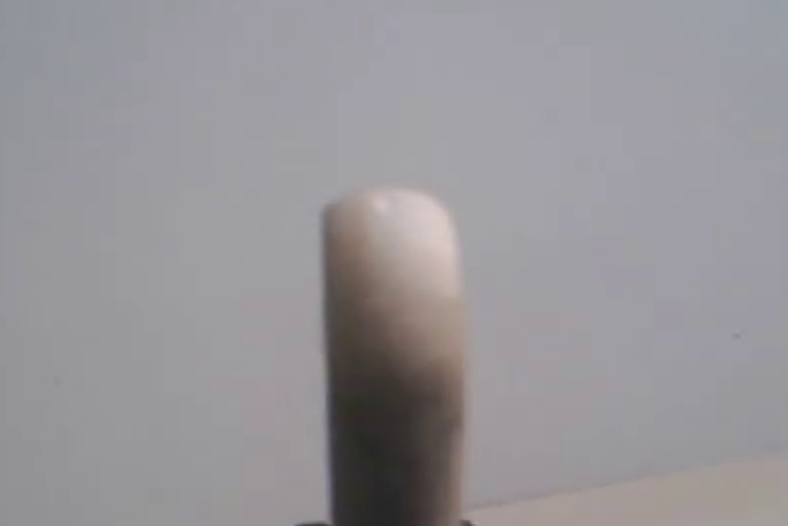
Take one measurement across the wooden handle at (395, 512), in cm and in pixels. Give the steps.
Physical size ≈ 1.0 cm
Edges: (332, 515), (458, 511)
Size in pixels = sqrt((458 - 332)^2 + (515 - 511)^2) = 126 px
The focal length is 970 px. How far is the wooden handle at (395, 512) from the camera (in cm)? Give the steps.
Depth = focal length * physical size / size in pixels = 970 * 1.0 / 126 = 7.7 cm
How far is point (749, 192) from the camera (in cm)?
50.8
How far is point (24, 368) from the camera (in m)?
0.494
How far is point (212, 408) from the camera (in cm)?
51.6
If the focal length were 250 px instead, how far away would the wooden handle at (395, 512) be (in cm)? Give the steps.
Depth = focal length * physical size / size in pixels = 250 * 1.0 / 126 = 2.0 cm
